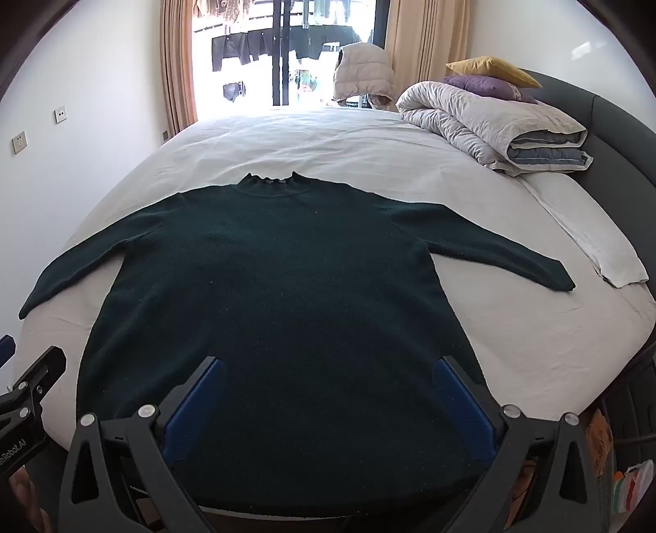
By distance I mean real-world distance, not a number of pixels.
Prompt: What's the as-the-crow-flies distance from the spot at pixel column 337, row 489 to the spot at pixel column 340, row 232?
Response: 0.333 metres

Prompt: What's the as-the-crow-flies distance from the spot at pixel column 198, row 466 to the spot at pixel column 347, row 361?
Response: 0.182 metres

Prompt: What's the as-the-crow-flies distance from the spot at pixel column 279, row 287 to the spot at pixel column 306, row 355?
Response: 0.095 metres

Prompt: which one closer to camera, the spot at pixel column 347, row 361 or the spot at pixel column 337, row 489?
Response: the spot at pixel column 337, row 489

Prompt: which is nearer, the spot at pixel column 306, row 355 or the spot at pixel column 340, row 232
Response: the spot at pixel column 306, row 355

